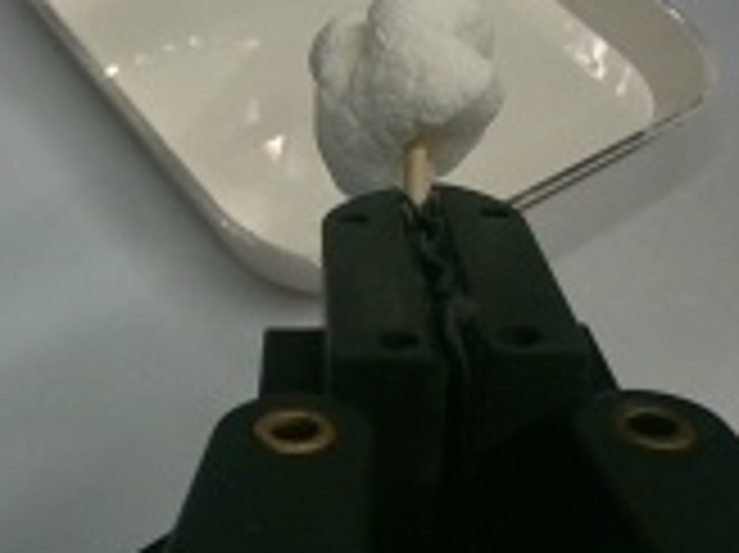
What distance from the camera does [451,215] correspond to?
100 mm

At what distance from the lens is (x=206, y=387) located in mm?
191

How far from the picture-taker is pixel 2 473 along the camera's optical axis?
6.80 inches

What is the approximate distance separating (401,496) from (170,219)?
14.6 centimetres

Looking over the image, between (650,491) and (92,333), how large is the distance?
14.7 centimetres

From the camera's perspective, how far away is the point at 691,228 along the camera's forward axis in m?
0.247

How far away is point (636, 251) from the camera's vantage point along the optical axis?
9.40 inches

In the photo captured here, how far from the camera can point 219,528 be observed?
61 millimetres

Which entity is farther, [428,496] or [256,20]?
[256,20]

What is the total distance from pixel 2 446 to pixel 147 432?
0.026m

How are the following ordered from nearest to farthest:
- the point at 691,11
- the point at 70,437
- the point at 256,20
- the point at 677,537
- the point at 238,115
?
the point at 677,537
the point at 70,437
the point at 238,115
the point at 256,20
the point at 691,11

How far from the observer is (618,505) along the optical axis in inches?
2.56

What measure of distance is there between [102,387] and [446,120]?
0.102m

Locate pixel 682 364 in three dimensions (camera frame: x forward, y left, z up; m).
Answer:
(0.221, -0.068, -0.019)

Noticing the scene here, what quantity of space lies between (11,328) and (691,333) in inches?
5.80

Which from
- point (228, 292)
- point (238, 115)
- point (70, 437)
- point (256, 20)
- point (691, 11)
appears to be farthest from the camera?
point (691, 11)

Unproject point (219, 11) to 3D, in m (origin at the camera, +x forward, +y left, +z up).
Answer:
(0.257, 0.040, 0.070)

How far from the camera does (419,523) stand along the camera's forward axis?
79 millimetres

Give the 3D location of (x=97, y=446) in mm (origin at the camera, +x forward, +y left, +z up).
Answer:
(179, 50, -31)

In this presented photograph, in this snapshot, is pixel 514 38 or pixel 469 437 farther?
pixel 514 38

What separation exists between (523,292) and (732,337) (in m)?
0.159

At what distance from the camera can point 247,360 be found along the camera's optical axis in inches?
7.75

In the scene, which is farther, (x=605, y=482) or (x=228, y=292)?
(x=228, y=292)
